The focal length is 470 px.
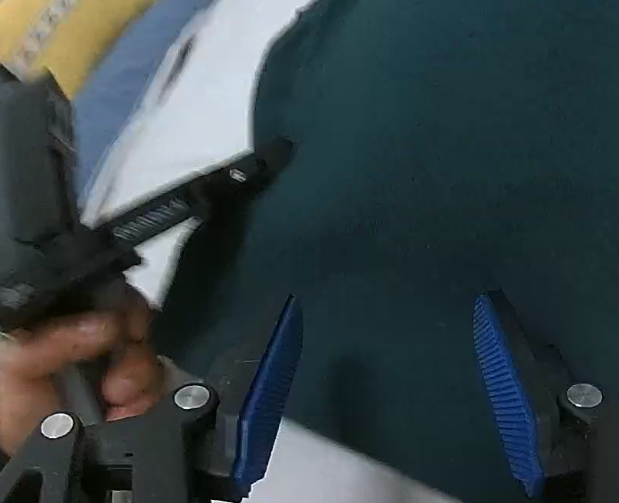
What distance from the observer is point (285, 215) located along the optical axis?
8.24 inches

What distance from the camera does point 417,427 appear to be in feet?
0.441

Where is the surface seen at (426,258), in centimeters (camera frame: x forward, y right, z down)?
(14.8, 3.7, 0.2)

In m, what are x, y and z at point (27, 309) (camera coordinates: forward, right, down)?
(0.185, -0.126, 0.029)

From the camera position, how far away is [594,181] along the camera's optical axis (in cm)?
11.1

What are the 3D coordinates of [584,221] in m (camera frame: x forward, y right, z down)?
(0.110, 0.072, -0.006)

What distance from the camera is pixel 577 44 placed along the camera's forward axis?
0.397 ft

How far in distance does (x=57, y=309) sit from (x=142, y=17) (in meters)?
0.894

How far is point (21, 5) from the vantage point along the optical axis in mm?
875

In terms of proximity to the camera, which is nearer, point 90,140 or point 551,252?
point 551,252

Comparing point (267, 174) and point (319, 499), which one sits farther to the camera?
point (267, 174)

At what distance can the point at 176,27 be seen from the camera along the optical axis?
0.803 meters

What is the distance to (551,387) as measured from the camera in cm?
7.5

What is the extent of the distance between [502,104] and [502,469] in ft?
0.358

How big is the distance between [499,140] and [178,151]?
0.394m

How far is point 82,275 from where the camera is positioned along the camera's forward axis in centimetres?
19.0

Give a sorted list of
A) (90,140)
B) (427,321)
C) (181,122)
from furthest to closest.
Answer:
(90,140)
(181,122)
(427,321)

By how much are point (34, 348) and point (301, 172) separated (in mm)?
152

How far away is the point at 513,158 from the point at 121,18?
44.17 inches

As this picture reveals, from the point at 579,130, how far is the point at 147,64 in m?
0.830

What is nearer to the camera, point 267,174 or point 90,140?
point 267,174

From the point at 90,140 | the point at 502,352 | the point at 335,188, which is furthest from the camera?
the point at 90,140

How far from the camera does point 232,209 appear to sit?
0.800 ft
